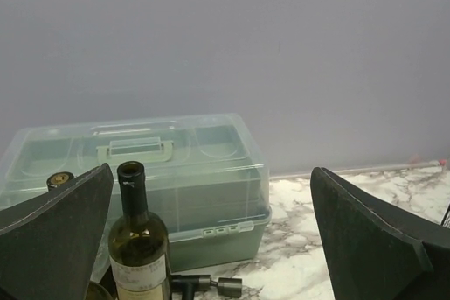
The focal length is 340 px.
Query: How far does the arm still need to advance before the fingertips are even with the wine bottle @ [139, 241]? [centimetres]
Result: About 7.7 cm along the axis.
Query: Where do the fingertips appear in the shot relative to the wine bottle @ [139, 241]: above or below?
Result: The fingertips appear above the wine bottle @ [139, 241] in the shot.
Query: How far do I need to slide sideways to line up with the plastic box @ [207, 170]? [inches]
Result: Roughly 0.8 in to the left for the plastic box @ [207, 170].
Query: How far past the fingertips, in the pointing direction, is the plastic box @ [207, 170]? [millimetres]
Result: 203 mm or so.
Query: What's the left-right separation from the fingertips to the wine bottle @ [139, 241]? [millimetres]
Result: Around 95 mm to the left.
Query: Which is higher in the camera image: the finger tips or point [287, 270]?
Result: The finger tips are higher in the camera image.
